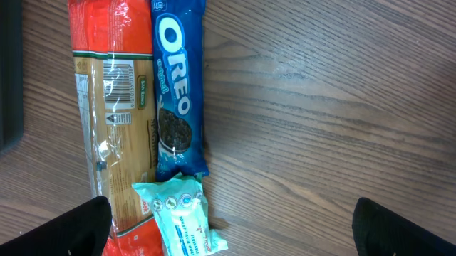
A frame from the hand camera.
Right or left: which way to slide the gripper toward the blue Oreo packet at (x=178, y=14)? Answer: left
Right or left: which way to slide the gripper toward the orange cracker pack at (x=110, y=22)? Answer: left
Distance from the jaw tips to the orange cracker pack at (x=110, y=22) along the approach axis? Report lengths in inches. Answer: about 5.5 in
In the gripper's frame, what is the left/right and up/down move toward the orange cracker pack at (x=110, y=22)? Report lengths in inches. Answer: 3.9 in to the left / 2.7 in up
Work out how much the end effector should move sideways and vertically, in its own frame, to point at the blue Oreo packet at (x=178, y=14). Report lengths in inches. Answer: 1.7 in to the left / 2.9 in up
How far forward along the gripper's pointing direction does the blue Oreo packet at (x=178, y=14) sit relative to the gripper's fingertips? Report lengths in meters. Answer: about 0.151 m
